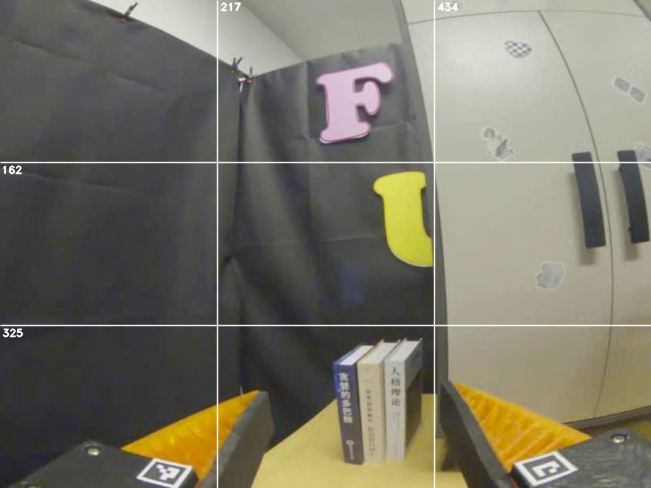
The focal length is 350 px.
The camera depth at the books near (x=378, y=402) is 59.8 cm.
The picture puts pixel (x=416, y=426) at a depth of 68.7 cm.
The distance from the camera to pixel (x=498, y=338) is 44.7 cm.
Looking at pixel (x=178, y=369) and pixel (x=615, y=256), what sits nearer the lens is pixel (x=615, y=256).
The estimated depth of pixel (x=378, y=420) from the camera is 59.8 cm.
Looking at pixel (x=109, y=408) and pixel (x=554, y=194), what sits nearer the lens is pixel (x=554, y=194).
